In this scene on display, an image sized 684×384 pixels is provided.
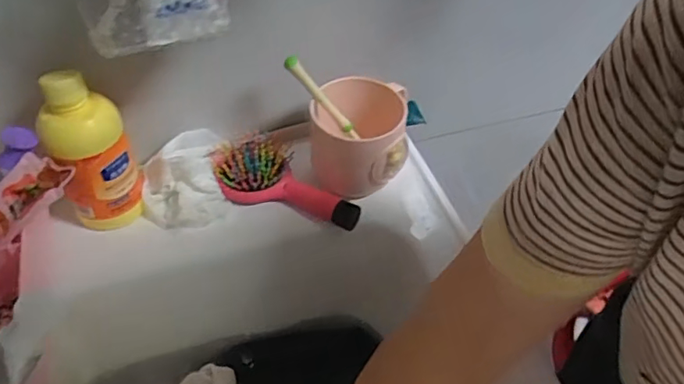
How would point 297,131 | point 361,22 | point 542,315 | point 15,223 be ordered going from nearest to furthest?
1. point 542,315
2. point 15,223
3. point 361,22
4. point 297,131

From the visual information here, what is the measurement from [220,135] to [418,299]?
257 millimetres

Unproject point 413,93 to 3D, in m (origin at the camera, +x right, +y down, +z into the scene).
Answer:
(0.082, -0.113, 0.625)

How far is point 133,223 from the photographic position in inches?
19.46

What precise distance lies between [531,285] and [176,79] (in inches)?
13.55

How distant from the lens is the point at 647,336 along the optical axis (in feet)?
0.878

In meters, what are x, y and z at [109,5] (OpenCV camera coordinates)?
(-0.146, -0.117, 0.343)

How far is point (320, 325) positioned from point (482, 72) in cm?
34.1

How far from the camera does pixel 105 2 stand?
341 millimetres

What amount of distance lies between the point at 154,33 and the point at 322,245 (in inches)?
9.34

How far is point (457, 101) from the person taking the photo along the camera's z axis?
0.655 meters

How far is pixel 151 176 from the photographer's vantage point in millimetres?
499

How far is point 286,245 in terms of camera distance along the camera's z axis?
503mm

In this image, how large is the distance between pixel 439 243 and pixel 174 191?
259 mm

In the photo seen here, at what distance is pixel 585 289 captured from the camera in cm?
29.3

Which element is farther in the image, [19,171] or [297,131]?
[297,131]

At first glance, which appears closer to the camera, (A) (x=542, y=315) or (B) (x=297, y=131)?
(A) (x=542, y=315)

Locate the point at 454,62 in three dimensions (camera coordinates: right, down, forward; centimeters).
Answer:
(12.6, -14.5, 61.2)

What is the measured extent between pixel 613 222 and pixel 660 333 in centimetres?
5.7

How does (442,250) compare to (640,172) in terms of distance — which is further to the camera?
(442,250)

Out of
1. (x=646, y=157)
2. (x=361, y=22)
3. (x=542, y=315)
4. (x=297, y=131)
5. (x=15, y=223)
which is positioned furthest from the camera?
(x=297, y=131)

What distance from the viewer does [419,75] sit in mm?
606

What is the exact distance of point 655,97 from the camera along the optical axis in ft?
0.738
